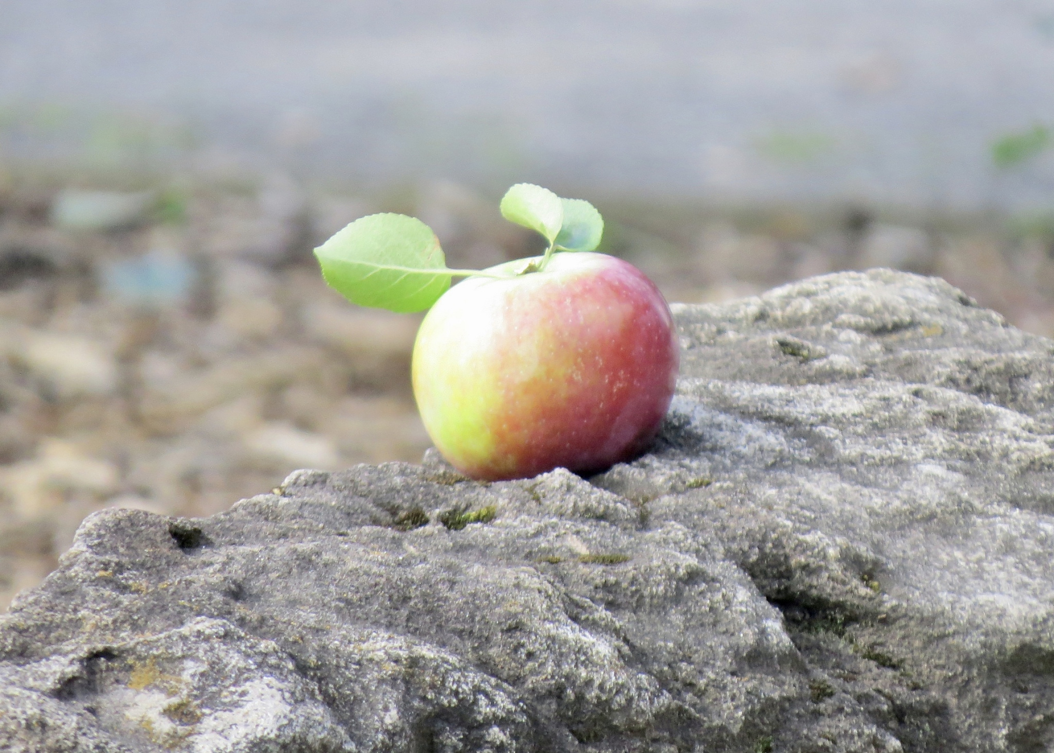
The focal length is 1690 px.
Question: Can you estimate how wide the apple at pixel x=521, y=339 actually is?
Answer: about 82 millimetres

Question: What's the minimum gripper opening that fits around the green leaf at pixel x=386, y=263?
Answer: about 27 millimetres

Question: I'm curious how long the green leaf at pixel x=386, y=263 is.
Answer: about 39 millimetres

